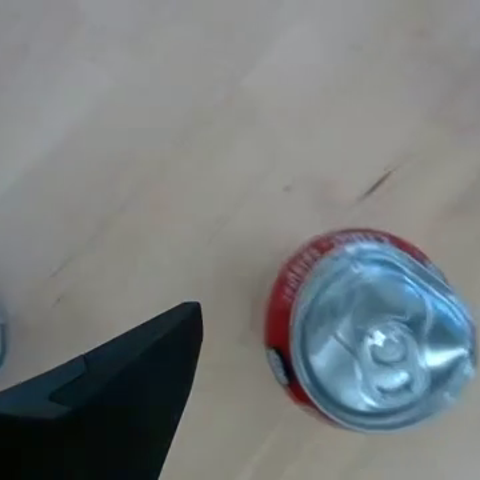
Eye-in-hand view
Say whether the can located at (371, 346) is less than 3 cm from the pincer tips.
Yes.
